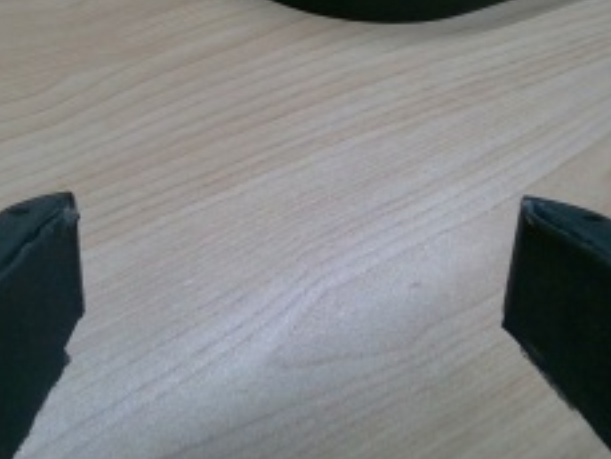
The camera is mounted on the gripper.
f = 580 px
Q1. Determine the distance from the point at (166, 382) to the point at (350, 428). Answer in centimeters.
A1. 4.3cm

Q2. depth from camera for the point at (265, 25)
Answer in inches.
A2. 9.2in

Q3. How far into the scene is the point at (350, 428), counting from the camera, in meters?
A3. 0.134m

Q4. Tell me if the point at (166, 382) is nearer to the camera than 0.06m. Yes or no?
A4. no

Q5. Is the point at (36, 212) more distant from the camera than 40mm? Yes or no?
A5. yes

